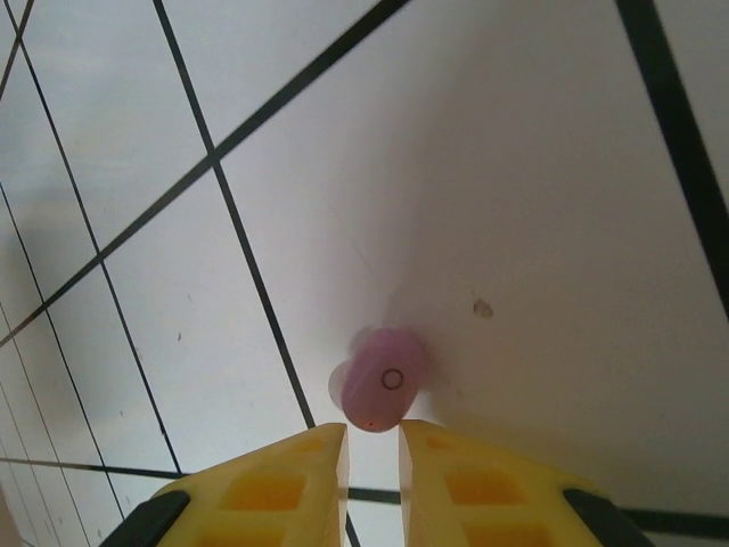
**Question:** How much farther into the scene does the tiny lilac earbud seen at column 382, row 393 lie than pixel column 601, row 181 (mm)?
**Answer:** 24

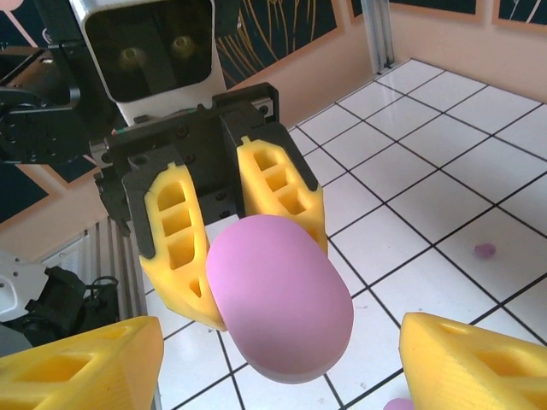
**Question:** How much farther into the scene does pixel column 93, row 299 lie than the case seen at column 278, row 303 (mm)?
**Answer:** 445

